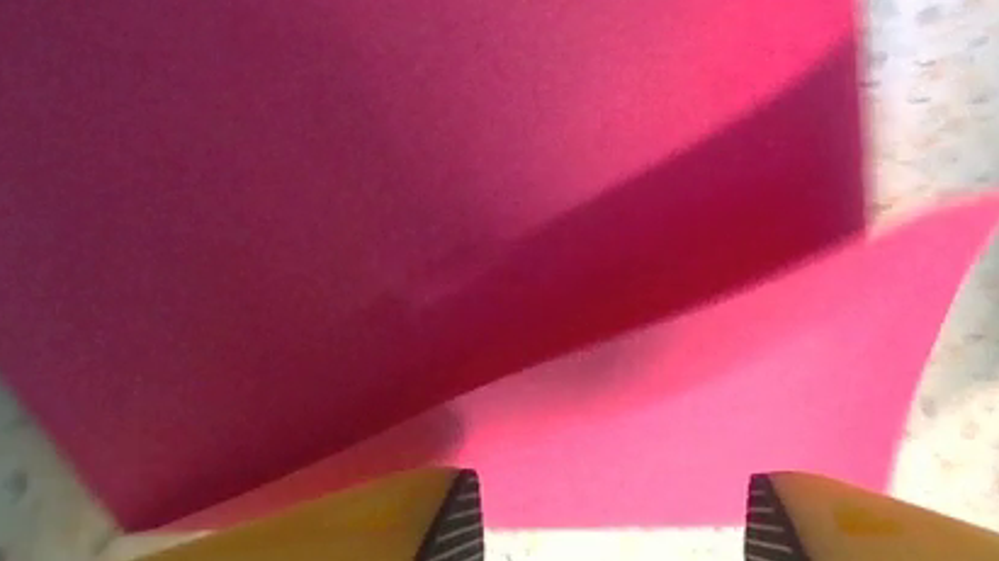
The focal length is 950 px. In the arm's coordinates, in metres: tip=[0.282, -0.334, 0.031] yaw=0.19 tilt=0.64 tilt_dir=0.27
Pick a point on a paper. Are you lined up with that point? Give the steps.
Paper: at (309, 23)
Going straight down, the gripper lands at: (501, 399)
Offset right in the picture ≈ -0.016 m
Offset up in the picture ≈ 0.047 m
Picture right, in the arm's axes = (cos(yaw), sin(yaw)) = (cos(0.19), sin(0.19)) = (0.982, 0.189)
Picture up, in the arm's axes = (-sin(yaw), cos(yaw)) = (-0.189, 0.982)
Move = offset right × picture right + offset up × picture up = -0.016 × (0.982, 0.189) + 0.047 × (-0.189, 0.982) = (-0.025, 0.043) m
New position = tip + move = (0.282, -0.334) + (-0.025, 0.043) = (0.257, -0.291) m
Length of the move = √((-0.025)² + 0.043²) = 0.050 m
Lined up (within 0.02 m)? 0.050 ≥ 0.02, so no
